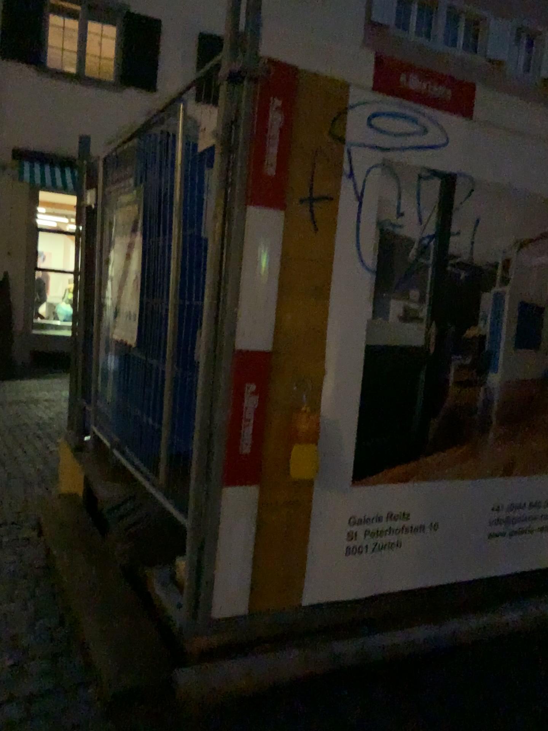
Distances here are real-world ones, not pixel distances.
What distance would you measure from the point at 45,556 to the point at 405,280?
258 centimetres

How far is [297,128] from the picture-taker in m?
2.15

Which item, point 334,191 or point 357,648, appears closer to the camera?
point 334,191

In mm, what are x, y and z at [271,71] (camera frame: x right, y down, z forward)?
(-6, -971, 2068)

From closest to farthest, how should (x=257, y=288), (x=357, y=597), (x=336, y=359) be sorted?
(x=257, y=288), (x=336, y=359), (x=357, y=597)

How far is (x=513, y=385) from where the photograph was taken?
2777 millimetres

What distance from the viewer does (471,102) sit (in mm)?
2518

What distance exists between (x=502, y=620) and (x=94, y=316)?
10.6ft

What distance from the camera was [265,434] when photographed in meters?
2.24

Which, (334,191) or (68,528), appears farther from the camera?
(68,528)

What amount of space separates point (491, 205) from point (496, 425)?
98 cm

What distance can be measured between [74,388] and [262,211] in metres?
3.10

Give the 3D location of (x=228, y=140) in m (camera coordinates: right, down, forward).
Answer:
(-0.15, -0.75, 2.10)

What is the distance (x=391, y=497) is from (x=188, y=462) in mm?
871

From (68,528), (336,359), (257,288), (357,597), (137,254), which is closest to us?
(257,288)

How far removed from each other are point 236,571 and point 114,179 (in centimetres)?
279

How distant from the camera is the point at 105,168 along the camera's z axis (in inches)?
164

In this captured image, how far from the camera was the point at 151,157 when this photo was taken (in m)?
3.09

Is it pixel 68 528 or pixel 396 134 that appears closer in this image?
pixel 396 134

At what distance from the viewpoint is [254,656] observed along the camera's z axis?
94.0 inches

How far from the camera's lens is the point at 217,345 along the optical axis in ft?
7.05

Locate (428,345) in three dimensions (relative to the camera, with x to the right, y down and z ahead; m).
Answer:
(0.65, -0.05, 2.54)

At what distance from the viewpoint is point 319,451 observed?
2.36 m
